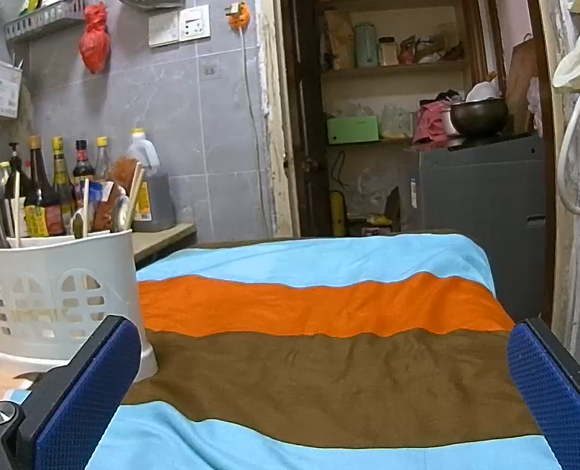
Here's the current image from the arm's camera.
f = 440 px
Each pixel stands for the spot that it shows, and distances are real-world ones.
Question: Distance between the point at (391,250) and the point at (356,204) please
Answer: approximately 1.679 metres

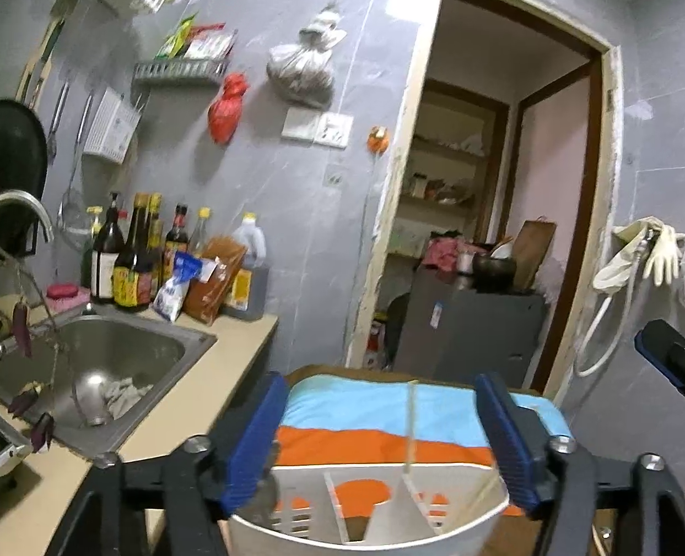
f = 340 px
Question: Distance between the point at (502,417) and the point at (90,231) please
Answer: approximately 0.909 metres

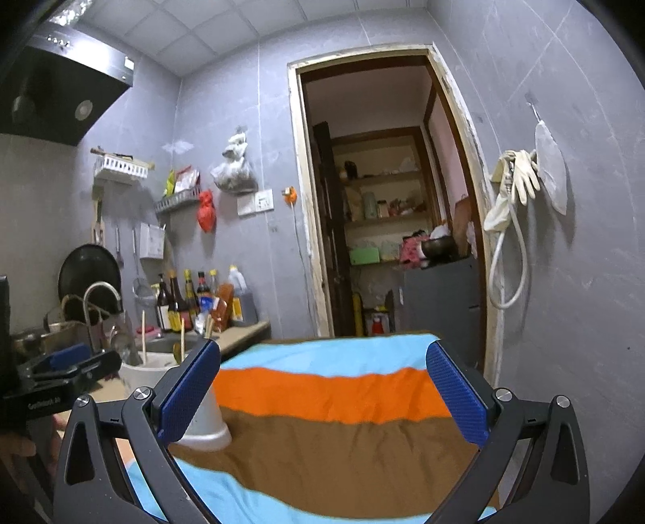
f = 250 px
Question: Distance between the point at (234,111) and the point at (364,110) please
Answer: approximately 1.484 metres

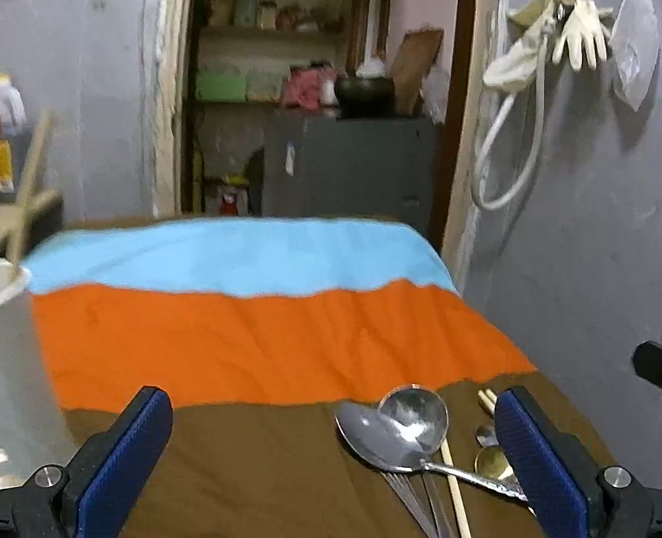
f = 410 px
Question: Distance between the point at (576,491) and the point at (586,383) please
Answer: approximately 0.866 metres

